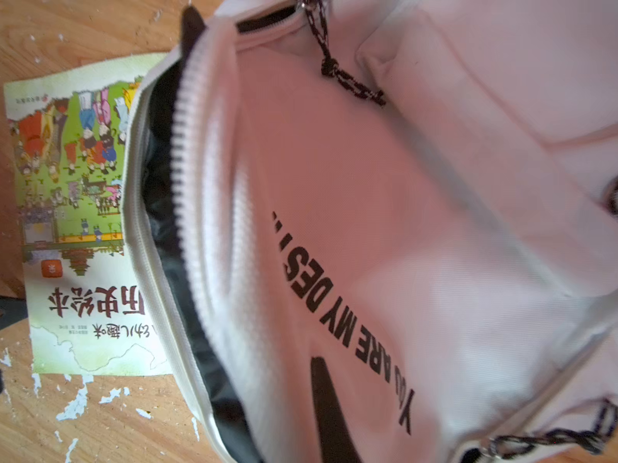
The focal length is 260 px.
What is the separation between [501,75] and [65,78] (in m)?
0.34

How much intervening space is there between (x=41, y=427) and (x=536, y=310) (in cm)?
41.9

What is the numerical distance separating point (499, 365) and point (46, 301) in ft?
1.22

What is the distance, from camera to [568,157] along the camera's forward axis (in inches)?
6.64

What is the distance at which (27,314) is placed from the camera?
0.23 metres

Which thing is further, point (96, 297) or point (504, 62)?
point (96, 297)

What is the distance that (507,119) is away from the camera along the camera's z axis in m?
0.17

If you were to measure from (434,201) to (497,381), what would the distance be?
13.3cm

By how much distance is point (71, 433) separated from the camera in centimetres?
23.4

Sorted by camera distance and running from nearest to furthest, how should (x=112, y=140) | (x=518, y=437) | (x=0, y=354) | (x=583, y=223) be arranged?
(x=583, y=223) → (x=518, y=437) → (x=112, y=140) → (x=0, y=354)

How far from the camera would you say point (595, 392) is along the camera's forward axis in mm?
181

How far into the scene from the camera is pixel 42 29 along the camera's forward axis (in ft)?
0.70

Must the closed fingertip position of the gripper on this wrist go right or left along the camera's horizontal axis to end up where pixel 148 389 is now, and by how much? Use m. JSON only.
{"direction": "left", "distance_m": 0.134}

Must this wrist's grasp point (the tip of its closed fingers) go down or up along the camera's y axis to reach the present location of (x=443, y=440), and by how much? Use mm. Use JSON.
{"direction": "down", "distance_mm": 100}

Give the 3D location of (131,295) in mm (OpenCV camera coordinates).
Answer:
(-148, 50, 219)

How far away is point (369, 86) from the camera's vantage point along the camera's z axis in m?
0.18

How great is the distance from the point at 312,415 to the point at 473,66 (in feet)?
0.69

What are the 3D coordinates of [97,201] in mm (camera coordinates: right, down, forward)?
(-178, -24, 217)

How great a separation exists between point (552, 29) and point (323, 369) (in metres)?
0.24

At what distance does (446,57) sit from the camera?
16.7 centimetres

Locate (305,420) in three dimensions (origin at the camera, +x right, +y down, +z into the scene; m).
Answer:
(-0.001, 0.044, 0.066)

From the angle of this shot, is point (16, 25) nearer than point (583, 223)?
No

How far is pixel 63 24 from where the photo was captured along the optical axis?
0.692 feet

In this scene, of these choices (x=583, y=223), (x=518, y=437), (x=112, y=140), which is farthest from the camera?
(x=112, y=140)

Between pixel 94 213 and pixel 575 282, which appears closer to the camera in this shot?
pixel 575 282

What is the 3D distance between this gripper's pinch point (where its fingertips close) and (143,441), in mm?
226

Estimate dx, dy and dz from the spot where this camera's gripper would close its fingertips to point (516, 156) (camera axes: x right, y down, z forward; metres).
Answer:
(0.137, -0.094, 0.073)
